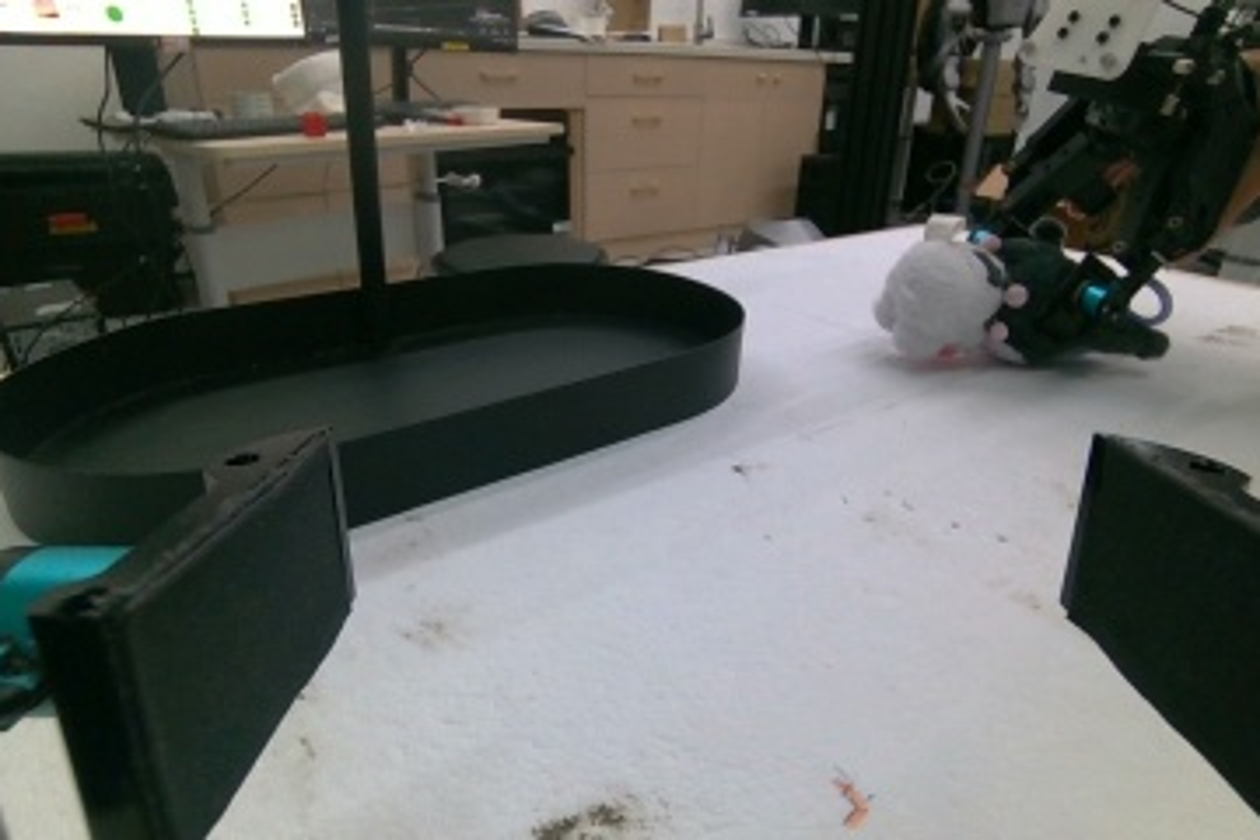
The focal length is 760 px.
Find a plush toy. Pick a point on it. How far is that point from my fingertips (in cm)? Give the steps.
Where the fingertips would meet: at (695, 469), depth ≈ 11.4 cm
Plush toy: at (992, 295), depth ≈ 34.3 cm
Forward = object depth - fingertip depth = 34.3 - 11.4 = 22.9 cm
Right of the fingertips ≈ 15.4 cm
Down from the fingertips ≈ -6.4 cm
Distance = √(forward² + right² + down²) = √(22.9² + 15.4² + (-6.4)²) = 28.3 cm
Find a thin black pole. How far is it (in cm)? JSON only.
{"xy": [376, 274], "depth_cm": 35.3}
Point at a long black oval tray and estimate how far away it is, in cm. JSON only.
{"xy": [519, 365], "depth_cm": 36.3}
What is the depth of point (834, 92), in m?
3.524
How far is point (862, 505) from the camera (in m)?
0.256
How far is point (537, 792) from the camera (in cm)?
15.3
